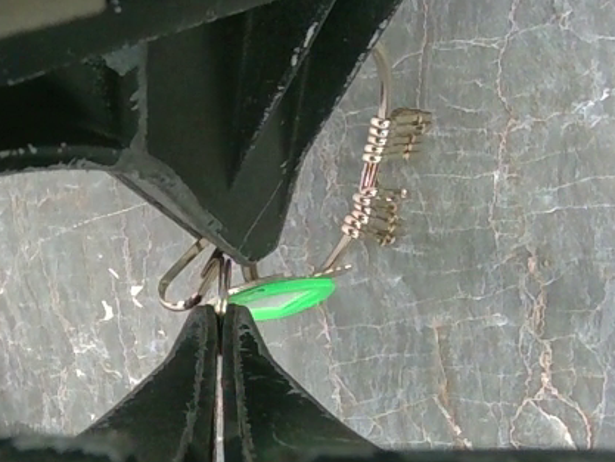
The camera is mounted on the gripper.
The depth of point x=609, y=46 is 0.23 m.
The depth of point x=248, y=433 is 0.08 m.
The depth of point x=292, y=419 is 0.08 m.
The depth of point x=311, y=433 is 0.08 m.
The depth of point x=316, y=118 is 0.14 m.
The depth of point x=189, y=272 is 0.31 m.
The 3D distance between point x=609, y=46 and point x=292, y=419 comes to 0.20 m.
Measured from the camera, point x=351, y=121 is 0.27 m away.
